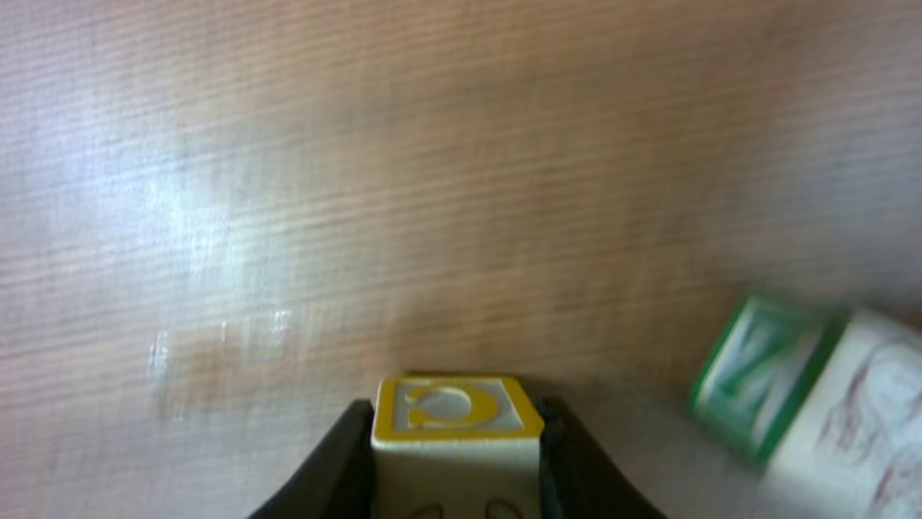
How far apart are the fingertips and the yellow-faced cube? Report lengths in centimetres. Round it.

~2 centimeters

